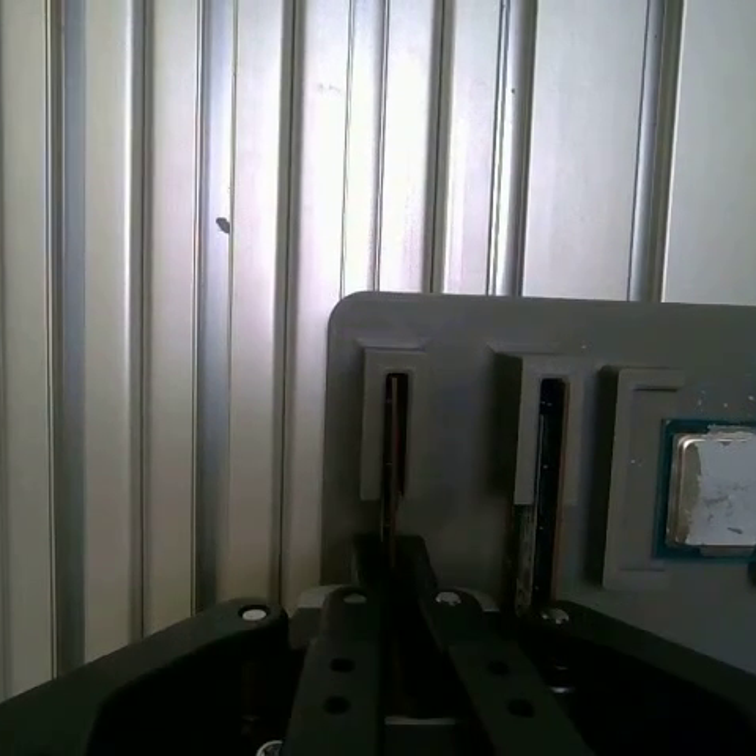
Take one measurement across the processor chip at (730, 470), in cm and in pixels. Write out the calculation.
Actual span ≈ 3.5 cm
Endpoints: (726, 556), (733, 422)
Span in pixels = sqrt((733 - 726)^2 + (556 - 422)^2) = 134 px
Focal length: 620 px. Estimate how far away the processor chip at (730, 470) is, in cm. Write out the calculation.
Distance = focal length * actual span / span in pixels = 620 * 3.5 / 134 = 16.2 cm
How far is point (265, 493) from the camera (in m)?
0.17
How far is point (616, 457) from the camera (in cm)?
15.7
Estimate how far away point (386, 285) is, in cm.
16.8
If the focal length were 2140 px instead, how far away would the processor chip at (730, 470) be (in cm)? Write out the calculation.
Distance = focal length * actual span / span in pixels = 2140 * 3.5 / 134 = 55.9 cm
